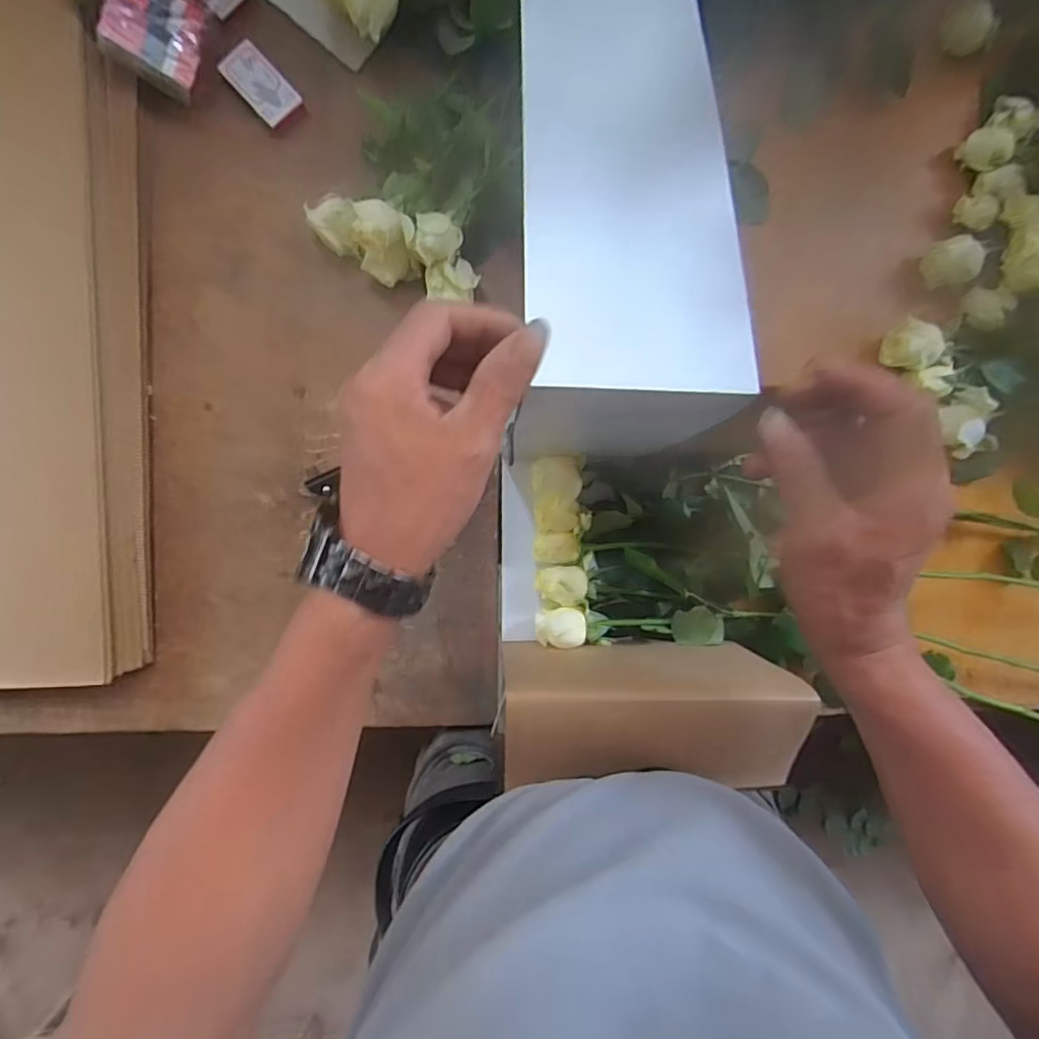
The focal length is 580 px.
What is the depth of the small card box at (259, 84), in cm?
53.0
